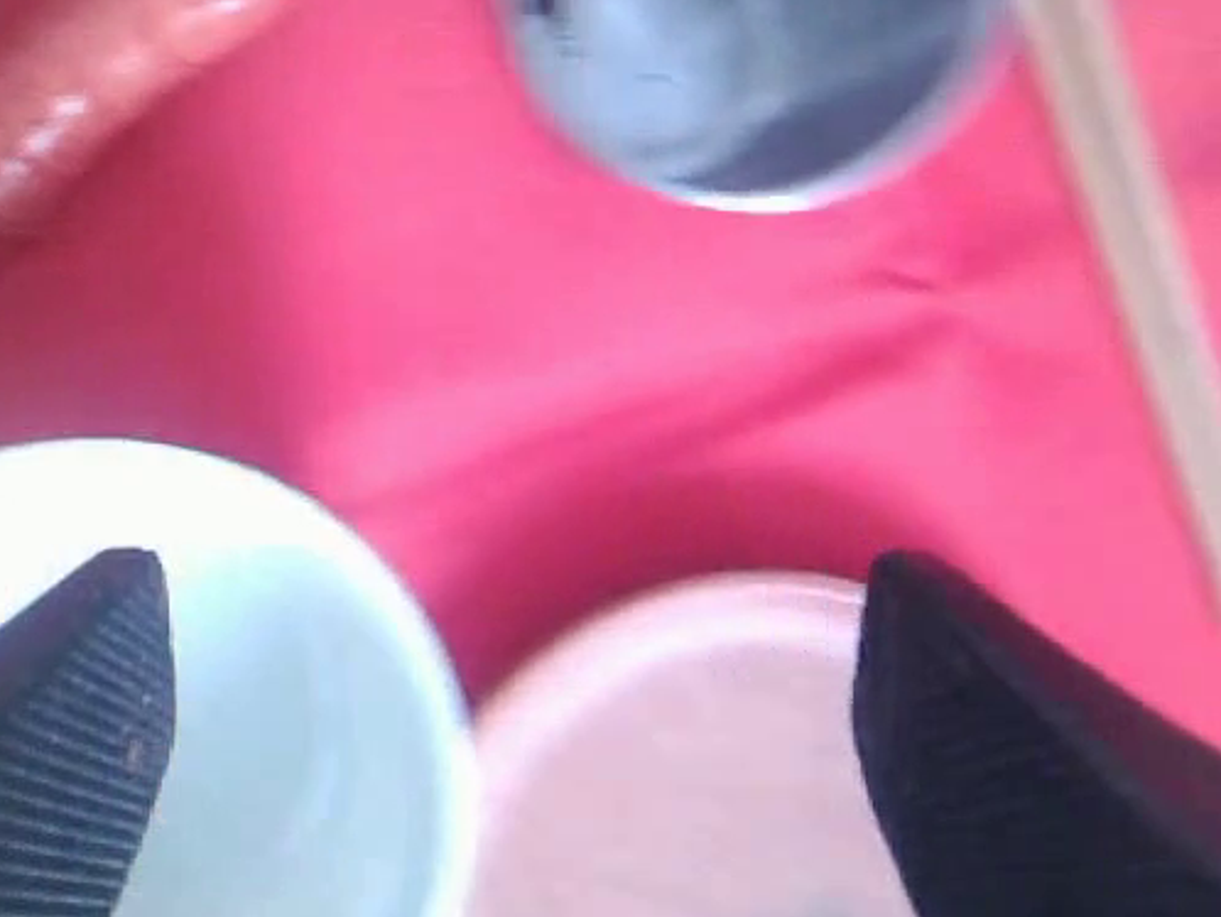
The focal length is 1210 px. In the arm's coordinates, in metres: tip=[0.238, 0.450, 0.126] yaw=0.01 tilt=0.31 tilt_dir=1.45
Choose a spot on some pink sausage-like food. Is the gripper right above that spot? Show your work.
Pink sausage-like food: at (101, 64)
Where the gripper would land: (476, 428)
Gap right in the picture ≈ -0.072 m
Gap up in the picture ≈ 0.071 m
Picture right, in the arm's axes = (cos(yaw), sin(yaw)) = (cos(0.01), sin(0.01)) = (1.000, 0.010)
Picture up, in the arm's axes = (-sin(yaw), cos(yaw)) = (-0.010, 1.000)
Move = gap right × picture right + gap up × picture up = -0.072 × (1.000, 0.010) + 0.071 × (-0.010, 1.000) = (-0.073, 0.070) m
Target = tip + move = (0.238, 0.450) + (-0.073, 0.070) = (0.165, 0.520) m
Length of the move = √((-0.073)² + 0.070²) = 0.101 m
Lined up (within 0.02 m)? 0.101 ≥ 0.02, so no
